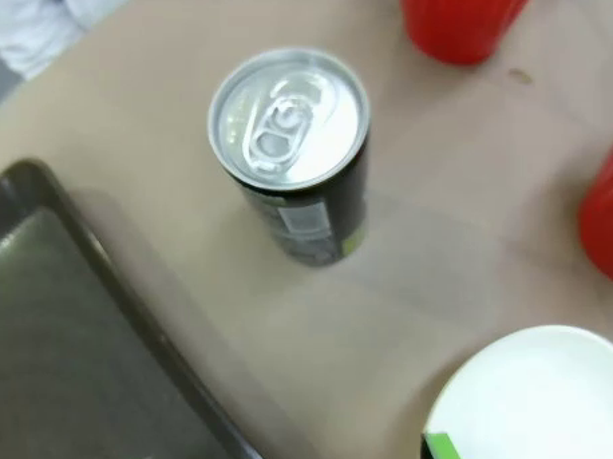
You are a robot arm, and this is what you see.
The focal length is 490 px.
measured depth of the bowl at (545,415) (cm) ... 22.4
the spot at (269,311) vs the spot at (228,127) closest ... spot at (228,127)
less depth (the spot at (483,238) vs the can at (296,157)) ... can at (296,157)
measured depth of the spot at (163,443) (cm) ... 21.8
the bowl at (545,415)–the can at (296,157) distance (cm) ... 18.9
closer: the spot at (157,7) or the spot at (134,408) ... spot at (134,408)
